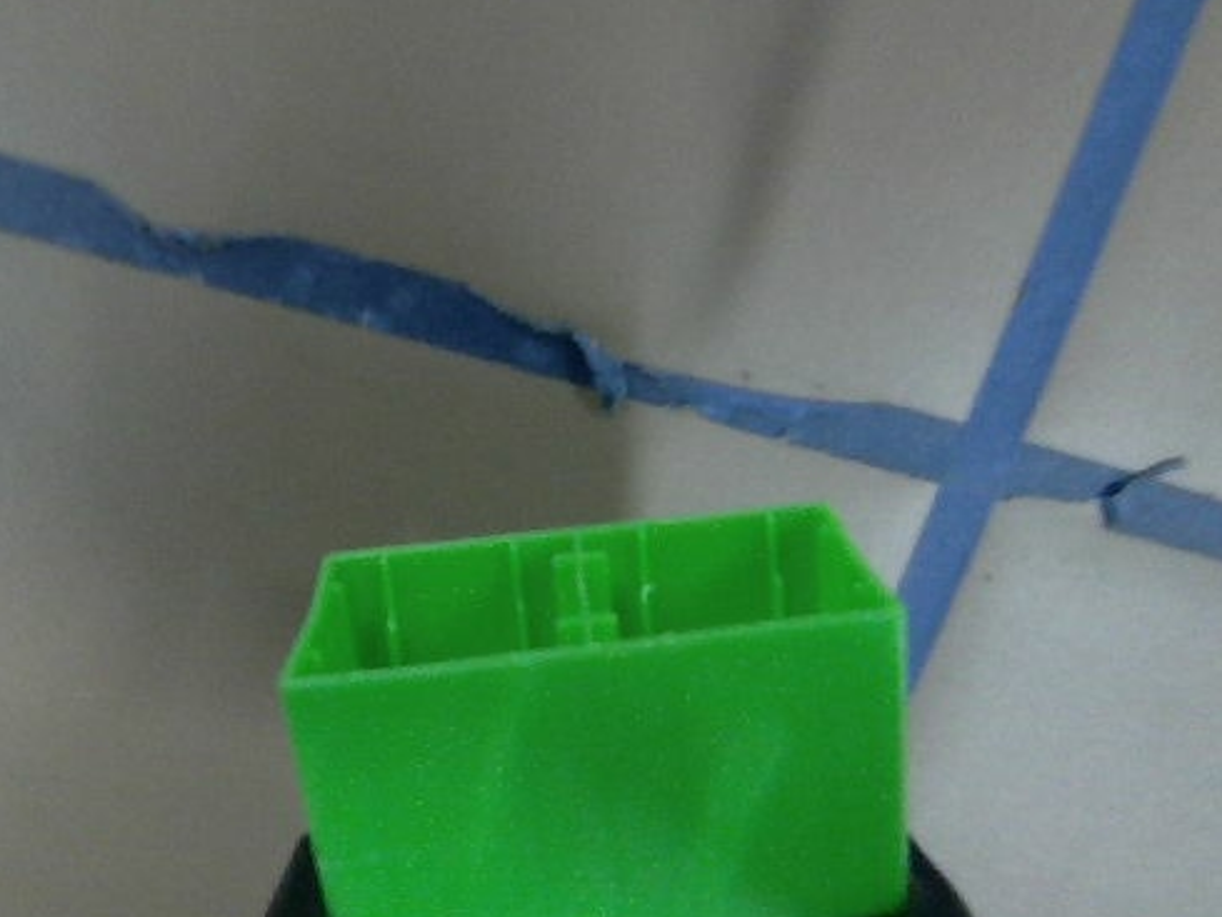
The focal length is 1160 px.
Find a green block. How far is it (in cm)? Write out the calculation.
Pixel: (601, 735)
Opposite edges: (311, 815), (902, 754)
Apparent size = √((902 - 311)² + (815 - 754)²) = 594 px
Actual size ≈ 6.0 cm
Depth = focal length × actual size / apparent size = 1160 × 6.0 / 594 = 11.7 cm
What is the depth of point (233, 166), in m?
0.162
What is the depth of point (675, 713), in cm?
11.5
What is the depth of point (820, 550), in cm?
13.5
